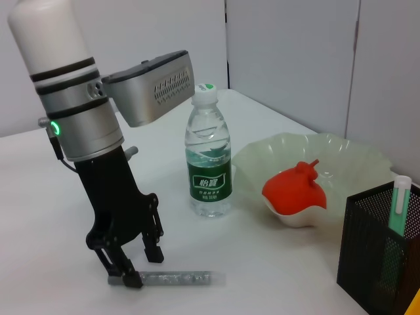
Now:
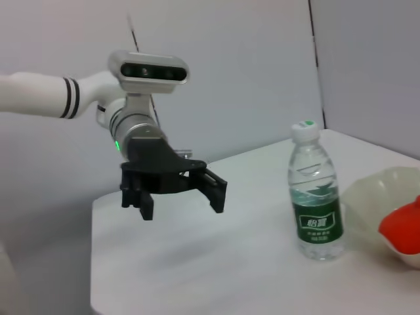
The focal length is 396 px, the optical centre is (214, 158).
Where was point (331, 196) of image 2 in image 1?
[223, 158]
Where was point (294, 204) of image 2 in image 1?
[189, 164]
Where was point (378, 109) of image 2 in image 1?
[275, 76]
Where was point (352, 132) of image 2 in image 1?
[251, 95]
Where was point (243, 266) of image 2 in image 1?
hidden
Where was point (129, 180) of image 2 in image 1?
moved
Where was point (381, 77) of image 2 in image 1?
[281, 44]
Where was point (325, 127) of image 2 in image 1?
[228, 86]
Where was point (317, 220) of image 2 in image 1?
[209, 180]
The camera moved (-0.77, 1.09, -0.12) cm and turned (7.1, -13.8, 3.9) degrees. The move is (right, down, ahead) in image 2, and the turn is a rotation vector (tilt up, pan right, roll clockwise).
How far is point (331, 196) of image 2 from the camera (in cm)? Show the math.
In image 1: (223, 158)
Lens distortion: small
Corrected for the turn = (223, 158) rotated by (-7.1, 13.8, -3.9) degrees = (323, 204)
Shift in x = 323 - 331 = -8 px, too small to triangulate
Depth ≈ 48.3 cm
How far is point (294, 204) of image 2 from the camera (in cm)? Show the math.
In image 1: (189, 164)
Lens distortion: small
Corrected for the turn = (189, 164) rotated by (-7.1, 13.8, -3.9) degrees = (288, 212)
Shift in y = 212 - 204 = 8 px, too small to triangulate
Depth ≈ 49.9 cm
